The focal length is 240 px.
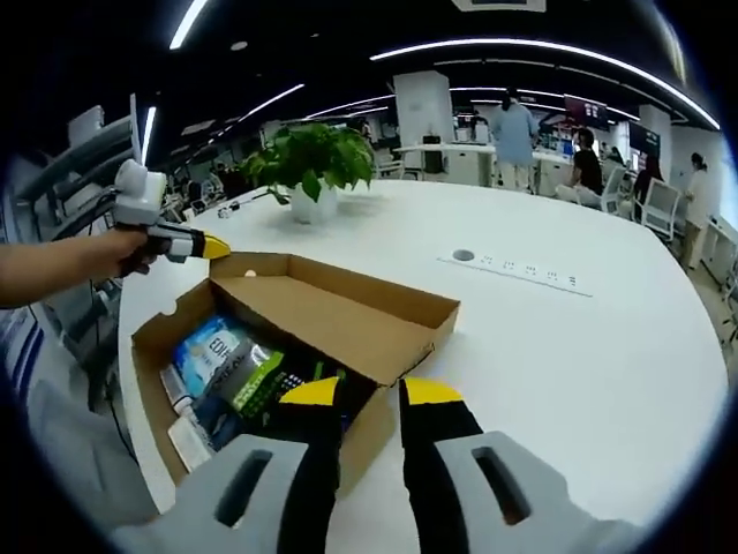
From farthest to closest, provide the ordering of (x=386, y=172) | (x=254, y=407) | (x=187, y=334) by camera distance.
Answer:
(x=386, y=172) → (x=187, y=334) → (x=254, y=407)

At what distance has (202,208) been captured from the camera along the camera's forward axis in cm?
415.8

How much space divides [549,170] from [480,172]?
0.917 metres

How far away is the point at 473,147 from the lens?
2808mm

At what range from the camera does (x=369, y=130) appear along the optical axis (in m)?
5.456

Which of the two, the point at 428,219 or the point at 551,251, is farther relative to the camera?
the point at 428,219

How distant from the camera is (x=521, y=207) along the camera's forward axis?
2.036ft

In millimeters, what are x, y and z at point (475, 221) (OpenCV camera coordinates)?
(262, -129, 557)

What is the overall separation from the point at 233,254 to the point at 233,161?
6704 mm

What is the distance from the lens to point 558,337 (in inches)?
9.03

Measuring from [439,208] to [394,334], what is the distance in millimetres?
519

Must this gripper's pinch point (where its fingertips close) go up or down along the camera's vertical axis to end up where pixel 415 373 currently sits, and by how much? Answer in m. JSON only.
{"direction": "down", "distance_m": 0.050}

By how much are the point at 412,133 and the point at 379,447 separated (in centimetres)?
587.2

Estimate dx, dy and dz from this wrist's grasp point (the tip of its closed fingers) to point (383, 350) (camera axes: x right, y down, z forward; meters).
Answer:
(0.000, 0.009, 0.067)

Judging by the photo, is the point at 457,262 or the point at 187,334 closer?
the point at 187,334

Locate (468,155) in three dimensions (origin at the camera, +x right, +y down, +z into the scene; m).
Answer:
(1.207, -1.441, 2.567)

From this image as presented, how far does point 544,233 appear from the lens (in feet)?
1.515

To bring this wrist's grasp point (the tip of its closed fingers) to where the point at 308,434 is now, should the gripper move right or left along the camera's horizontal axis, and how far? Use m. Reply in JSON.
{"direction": "left", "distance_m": 0.030}

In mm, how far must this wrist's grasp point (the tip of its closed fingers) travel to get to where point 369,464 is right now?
110

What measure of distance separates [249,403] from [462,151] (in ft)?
10.361

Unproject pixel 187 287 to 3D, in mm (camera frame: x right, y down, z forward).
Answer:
(-437, 37, 462)

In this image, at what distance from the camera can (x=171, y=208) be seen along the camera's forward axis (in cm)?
373.6

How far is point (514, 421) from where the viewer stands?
0.537 ft

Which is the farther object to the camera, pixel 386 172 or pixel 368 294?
pixel 386 172

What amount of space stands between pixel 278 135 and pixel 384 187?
0.504 m

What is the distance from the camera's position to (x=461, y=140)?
4.584 m

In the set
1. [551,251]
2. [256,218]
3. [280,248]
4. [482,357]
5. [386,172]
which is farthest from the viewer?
[386,172]
